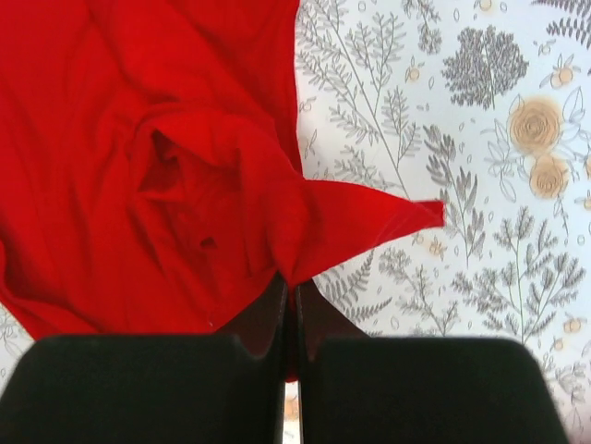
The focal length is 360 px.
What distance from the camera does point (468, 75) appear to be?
26.8 centimetres

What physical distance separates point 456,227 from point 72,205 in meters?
0.29

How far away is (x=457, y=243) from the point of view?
0.28 metres

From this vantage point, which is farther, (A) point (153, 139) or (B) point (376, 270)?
(B) point (376, 270)

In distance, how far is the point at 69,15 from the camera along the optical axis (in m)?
0.26

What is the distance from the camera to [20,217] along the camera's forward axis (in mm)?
271

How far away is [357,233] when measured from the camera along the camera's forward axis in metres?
0.14

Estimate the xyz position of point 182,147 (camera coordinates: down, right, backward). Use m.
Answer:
(-0.055, -0.080, -0.254)

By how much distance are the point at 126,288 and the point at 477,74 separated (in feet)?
1.01

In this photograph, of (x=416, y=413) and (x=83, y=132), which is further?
(x=83, y=132)

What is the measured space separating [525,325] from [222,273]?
24.3 cm

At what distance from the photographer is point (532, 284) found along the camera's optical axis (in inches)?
11.18

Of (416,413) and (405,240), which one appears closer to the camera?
(416,413)

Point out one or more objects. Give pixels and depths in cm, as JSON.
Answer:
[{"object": "red t-shirt", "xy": [138, 139], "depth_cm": 25.7}, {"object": "floral table cover", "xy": [480, 139], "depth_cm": 27.3}]

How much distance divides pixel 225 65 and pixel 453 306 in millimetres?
252

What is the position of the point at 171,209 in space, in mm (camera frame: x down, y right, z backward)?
(-12, -92, -266)

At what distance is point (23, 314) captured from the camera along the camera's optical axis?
0.897 feet

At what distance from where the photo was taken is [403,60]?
26.7cm
